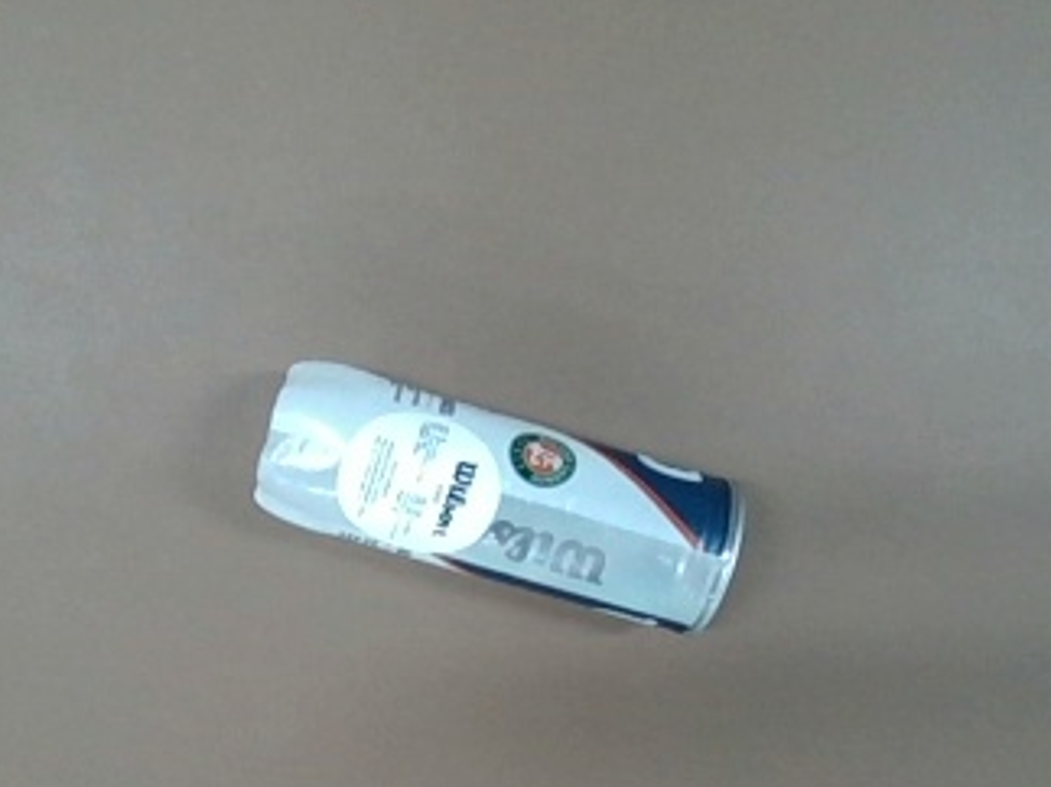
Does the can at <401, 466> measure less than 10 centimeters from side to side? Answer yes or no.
Yes.

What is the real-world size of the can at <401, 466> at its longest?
21.2 centimeters.

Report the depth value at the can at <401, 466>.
54.5 centimeters.

